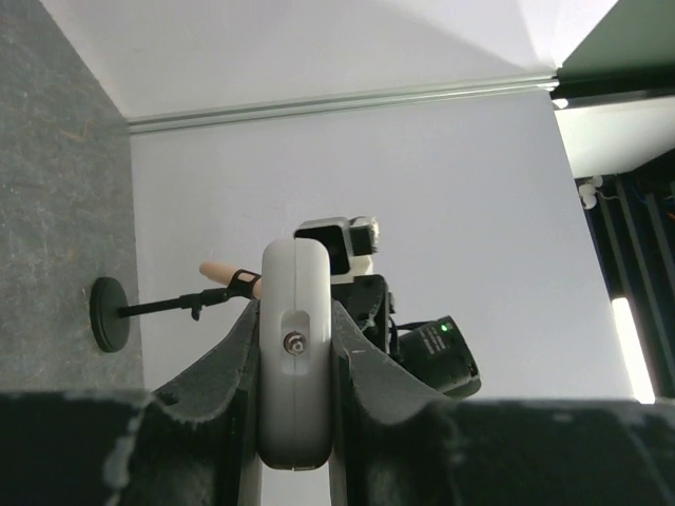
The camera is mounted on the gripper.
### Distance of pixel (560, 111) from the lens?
Estimated at 1.514 m.

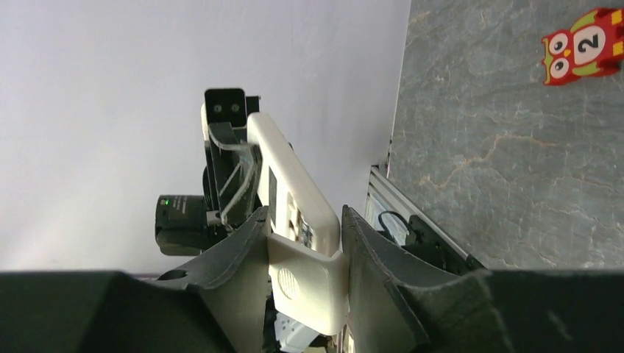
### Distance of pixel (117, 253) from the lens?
Estimated at 0.729 m.

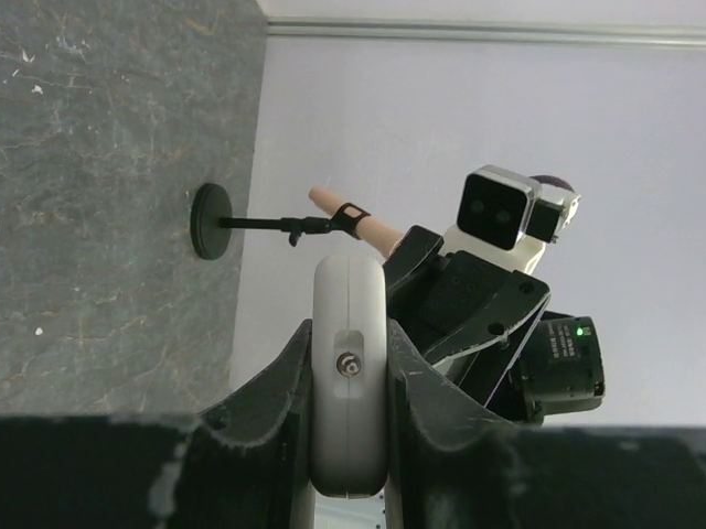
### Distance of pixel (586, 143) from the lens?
Estimated at 0.855 m.

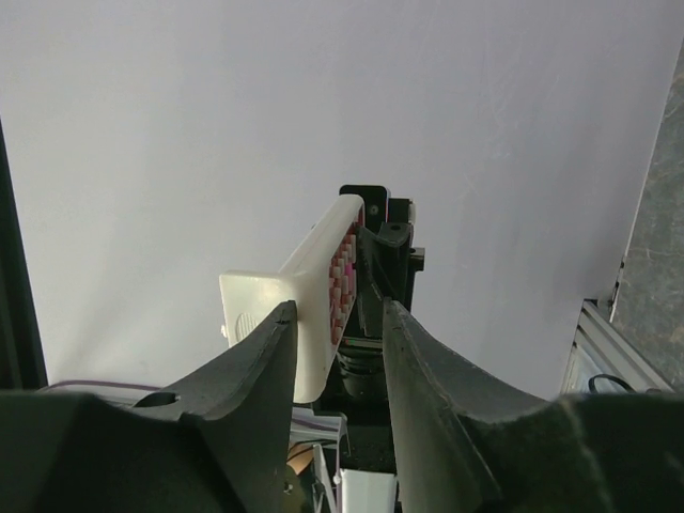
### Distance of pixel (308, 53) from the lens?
Estimated at 0.638 m.

